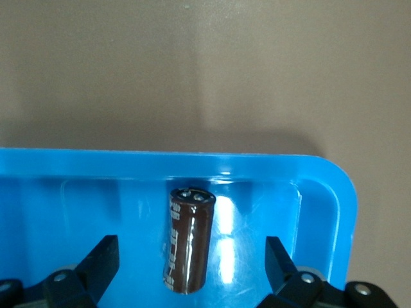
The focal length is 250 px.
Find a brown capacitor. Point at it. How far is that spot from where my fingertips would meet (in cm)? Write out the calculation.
Where the fingertips would meet: pixel (191, 250), depth ≈ 16.4 cm
Brown capacitor: pixel (191, 257), depth ≈ 15.1 cm
Forward = object depth - fingertip depth = 15.1 - 16.4 = -1.3 cm
Right of the fingertips ≈ 0.0 cm
Down from the fingertips ≈ -0.1 cm
Straight-line distance = √(forward² + right² + down²) = √((-1.3)² + 0.0² + (-0.1)²) = 1.3 cm
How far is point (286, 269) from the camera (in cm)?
11.6
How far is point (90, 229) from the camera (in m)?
0.17
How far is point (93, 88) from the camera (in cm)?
15.8
